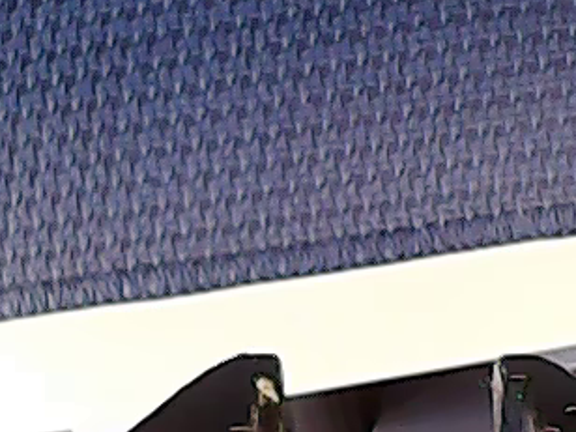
In this picture, how far from the camera is the surface at (363,72)?
(A) 33 cm
(B) 15 cm
=> A
In this picture, how far from the camera is the surface at (57,242)?
(A) 35 cm
(B) 17 cm
=> A
In this picture, how far from the camera is the surface at (561,197)?
(A) 61 cm
(B) 33 cm
=> B
In this picture, how far from the camera is the surface at (288,73)?
(A) 78 cm
(B) 51 cm
(C) 33 cm
(D) 22 cm
=> C
In this picture, how far from the camera is the surface at (505,135)?
(A) 33 cm
(B) 68 cm
=> A
In this picture, how far from the camera is the surface at (315,133)?
(A) 63 cm
(B) 18 cm
(C) 33 cm
=> C
From the camera, how far is the surface at (371,94)?
(A) 33 cm
(B) 69 cm
=> A
